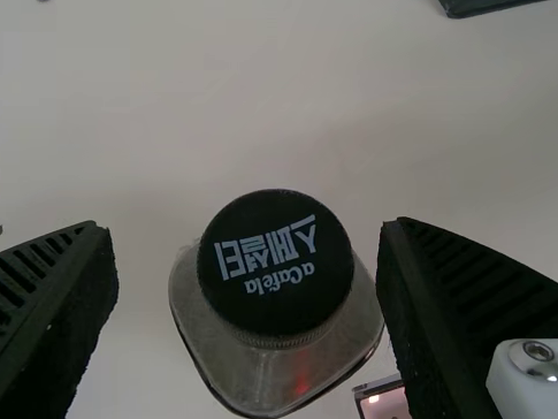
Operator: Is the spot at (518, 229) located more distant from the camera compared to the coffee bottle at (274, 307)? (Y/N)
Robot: Y
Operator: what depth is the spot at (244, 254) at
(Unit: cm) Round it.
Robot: Around 11 cm.
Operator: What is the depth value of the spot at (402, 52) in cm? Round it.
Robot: The spot at (402, 52) sits about 35 cm away.
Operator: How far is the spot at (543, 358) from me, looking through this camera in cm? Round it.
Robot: About 7 cm from the camera.
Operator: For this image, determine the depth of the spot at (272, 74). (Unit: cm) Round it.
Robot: Approximately 34 cm.
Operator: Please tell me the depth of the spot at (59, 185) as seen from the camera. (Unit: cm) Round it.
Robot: The camera is 30 cm from the spot at (59, 185).
